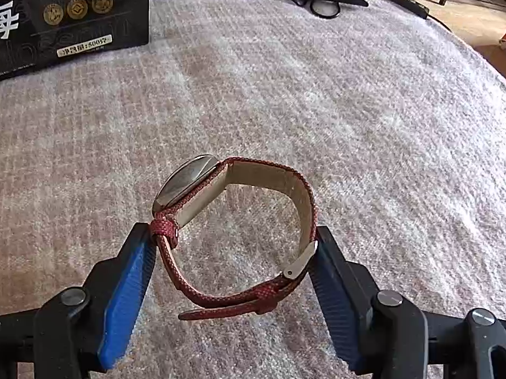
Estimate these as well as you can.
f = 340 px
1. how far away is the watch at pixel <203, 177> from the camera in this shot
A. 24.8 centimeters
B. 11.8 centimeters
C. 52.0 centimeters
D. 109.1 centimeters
B. 11.8 centimeters
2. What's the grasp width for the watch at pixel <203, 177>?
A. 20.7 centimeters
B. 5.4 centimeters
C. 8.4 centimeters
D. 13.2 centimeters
B. 5.4 centimeters
